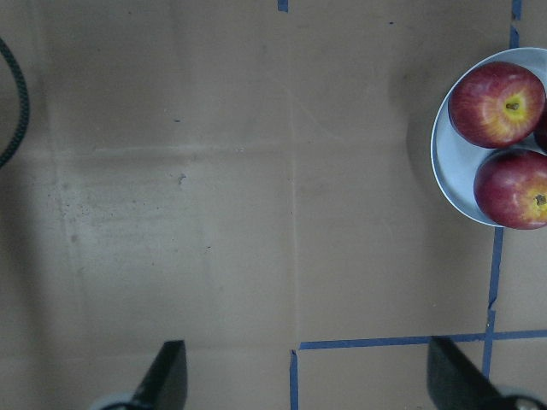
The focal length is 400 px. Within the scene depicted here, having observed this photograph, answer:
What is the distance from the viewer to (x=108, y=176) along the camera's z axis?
42.1cm

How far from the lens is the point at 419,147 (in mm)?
421

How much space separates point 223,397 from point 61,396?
0.194 m

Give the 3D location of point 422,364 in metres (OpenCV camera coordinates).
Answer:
(0.179, 0.191, 0.480)

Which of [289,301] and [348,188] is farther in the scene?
[289,301]

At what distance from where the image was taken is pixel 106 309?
1.488 ft

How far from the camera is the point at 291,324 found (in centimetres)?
46.3

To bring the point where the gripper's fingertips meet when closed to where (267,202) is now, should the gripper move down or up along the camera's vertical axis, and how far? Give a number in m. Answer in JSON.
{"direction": "up", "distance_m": 0.062}

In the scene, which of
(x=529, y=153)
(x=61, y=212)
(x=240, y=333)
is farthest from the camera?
(x=240, y=333)

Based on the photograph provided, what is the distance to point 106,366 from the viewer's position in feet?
1.539

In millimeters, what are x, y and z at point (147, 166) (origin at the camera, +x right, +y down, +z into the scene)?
(-134, -42, 419)

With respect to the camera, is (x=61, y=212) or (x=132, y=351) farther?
(x=132, y=351)

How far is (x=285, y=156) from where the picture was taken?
16.56 inches

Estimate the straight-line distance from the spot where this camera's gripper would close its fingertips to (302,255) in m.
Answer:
0.285

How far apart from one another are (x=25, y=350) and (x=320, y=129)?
1.390 feet

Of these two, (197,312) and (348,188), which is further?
(197,312)

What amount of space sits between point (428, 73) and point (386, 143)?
8.1 cm

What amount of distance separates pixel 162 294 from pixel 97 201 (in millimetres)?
126

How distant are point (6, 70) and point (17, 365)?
333 millimetres

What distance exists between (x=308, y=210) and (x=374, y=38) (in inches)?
7.37

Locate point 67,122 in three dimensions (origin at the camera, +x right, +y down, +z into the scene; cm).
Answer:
(-21.3, -8.6, 40.8)

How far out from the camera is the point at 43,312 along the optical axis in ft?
1.480

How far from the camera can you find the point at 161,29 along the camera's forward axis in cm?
39.1

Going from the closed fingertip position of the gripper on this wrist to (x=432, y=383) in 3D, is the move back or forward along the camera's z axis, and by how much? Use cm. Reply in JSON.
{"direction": "back", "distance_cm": 1.9}

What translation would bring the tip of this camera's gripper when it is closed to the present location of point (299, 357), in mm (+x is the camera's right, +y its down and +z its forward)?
(18, 123, 313)

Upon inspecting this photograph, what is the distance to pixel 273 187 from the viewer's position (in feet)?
1.402

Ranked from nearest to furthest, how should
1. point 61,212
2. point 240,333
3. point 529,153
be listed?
point 529,153, point 61,212, point 240,333
